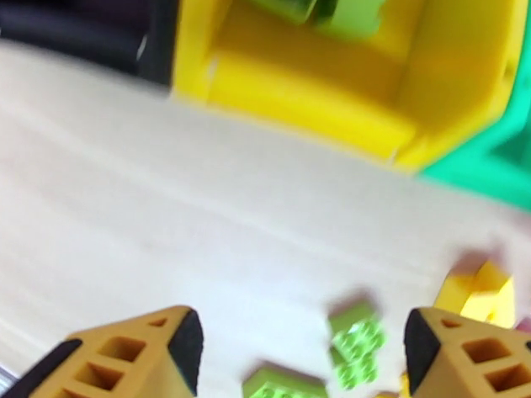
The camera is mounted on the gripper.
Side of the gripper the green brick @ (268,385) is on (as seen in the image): left
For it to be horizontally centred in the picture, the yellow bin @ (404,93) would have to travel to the left.
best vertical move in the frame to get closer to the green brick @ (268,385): down
